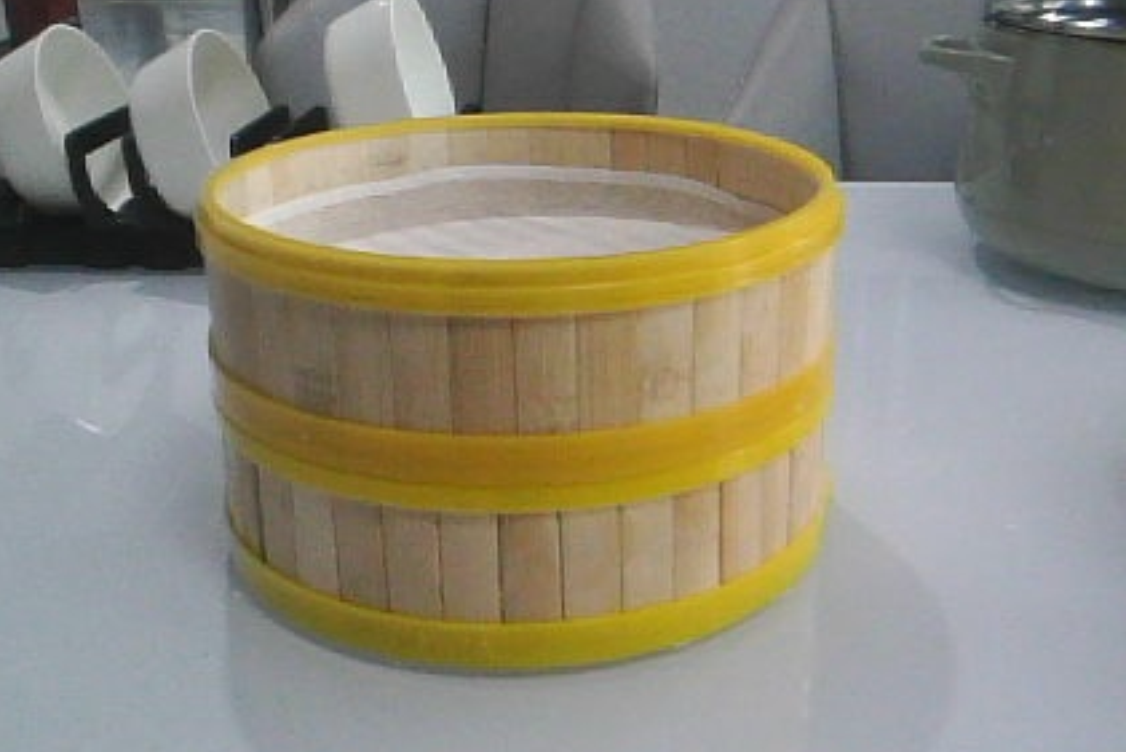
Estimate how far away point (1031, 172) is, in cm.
69.5
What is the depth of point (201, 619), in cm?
43.5
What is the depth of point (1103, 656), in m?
0.413
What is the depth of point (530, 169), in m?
0.557
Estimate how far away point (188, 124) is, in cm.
72.9
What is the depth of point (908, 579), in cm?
45.6
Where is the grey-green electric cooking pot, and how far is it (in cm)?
(1124, 172), 65.9 cm
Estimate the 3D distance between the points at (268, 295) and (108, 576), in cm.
14.2
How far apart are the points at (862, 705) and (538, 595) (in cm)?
10.1
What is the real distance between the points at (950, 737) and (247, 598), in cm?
23.2
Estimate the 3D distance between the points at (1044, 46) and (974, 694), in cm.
41.8
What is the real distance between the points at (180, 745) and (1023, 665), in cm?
25.4
